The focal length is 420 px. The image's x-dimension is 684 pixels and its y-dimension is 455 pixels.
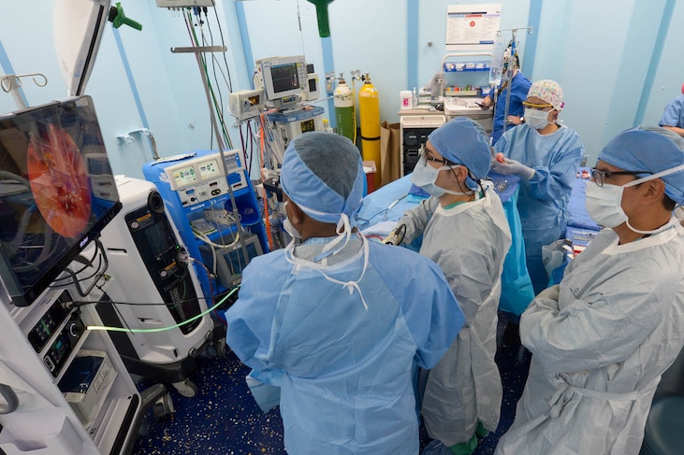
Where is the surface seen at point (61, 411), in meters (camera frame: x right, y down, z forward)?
(-0.97, 0.66, 1.55)

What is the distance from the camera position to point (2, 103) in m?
3.30

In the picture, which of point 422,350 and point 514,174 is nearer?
point 422,350

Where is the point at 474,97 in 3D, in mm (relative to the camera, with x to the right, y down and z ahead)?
(1411, -1341, 4303)

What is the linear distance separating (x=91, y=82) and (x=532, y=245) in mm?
3714

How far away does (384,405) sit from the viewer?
3.66 feet

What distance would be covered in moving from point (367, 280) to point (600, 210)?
2.20 feet

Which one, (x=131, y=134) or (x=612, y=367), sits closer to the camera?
(x=612, y=367)

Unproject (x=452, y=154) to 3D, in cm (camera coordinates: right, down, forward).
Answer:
(41, -26, 149)

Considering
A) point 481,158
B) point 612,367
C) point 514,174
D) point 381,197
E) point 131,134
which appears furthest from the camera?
point 131,134

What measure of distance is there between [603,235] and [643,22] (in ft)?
12.3

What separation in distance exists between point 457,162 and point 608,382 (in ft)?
2.82

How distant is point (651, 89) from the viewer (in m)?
3.90

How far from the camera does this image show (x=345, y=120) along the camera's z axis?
478 centimetres

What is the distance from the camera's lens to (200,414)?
224 cm

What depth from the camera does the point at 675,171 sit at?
948 millimetres

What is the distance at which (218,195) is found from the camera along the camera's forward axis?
257 cm

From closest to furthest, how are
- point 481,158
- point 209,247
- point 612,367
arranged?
point 612,367
point 481,158
point 209,247

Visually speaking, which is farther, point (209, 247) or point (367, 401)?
point (209, 247)

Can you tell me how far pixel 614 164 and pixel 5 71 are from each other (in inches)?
155

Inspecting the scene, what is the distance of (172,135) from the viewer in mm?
4946

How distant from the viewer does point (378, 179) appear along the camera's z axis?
192 inches

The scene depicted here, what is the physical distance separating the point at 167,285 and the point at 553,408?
1.86 m
